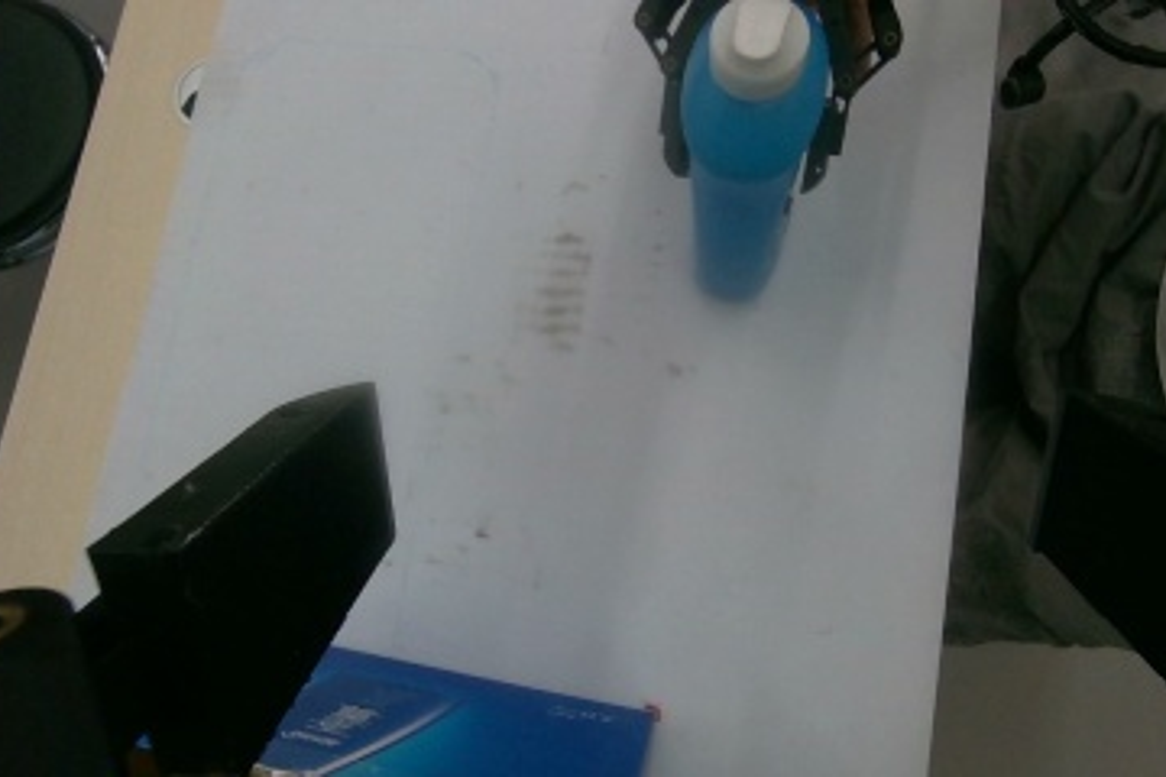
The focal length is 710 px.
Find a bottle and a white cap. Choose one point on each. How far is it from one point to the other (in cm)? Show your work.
Bottle: at (756, 89), depth ≈ 23.3 cm
White cap: at (759, 37), depth ≈ 22.0 cm
Gap in the image plane ≈ 1.1 cm
Depth gap = 23.3 − 22.0 = 1.3 cm
Distance = √(gap in the image plane² + depth gap²) = √(1.1² + 1.3²) = 1.7 cm
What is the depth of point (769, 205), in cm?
28.7
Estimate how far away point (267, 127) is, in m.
0.458
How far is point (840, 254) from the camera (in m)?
0.410
